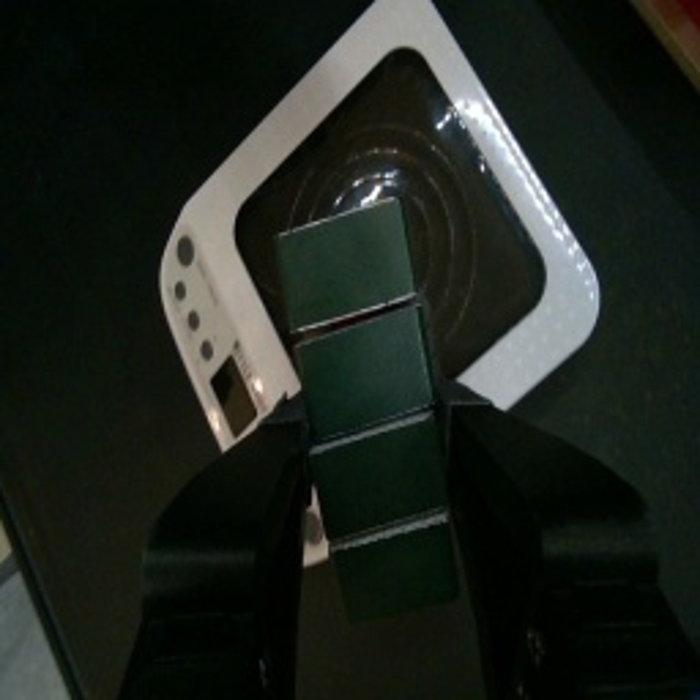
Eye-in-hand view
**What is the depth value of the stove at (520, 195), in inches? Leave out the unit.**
7.9

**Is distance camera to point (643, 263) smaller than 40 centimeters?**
Yes.

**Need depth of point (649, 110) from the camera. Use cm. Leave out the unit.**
20.2

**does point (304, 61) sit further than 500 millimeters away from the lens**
No.

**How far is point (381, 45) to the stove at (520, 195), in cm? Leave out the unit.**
8.9

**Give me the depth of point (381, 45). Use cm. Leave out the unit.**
21.4

